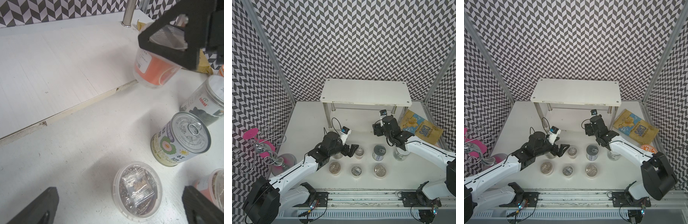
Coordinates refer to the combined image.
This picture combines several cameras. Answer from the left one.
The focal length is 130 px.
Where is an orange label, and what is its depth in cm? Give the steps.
Position in the image: (154, 67)
Edge pixels: (135, 61), (170, 77)
Apparent span = sqrt((170 - 135)^2 + (77 - 61)^2) = 38 px
Actual span: about 6.4 cm
Distance = focal length * actual span / apparent span = 130 * 6.4 / 38 = 21.9 cm
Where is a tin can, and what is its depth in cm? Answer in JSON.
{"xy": [181, 140], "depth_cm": 21.2}
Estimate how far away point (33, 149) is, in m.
0.229
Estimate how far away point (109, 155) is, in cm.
25.4
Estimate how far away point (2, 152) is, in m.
0.216
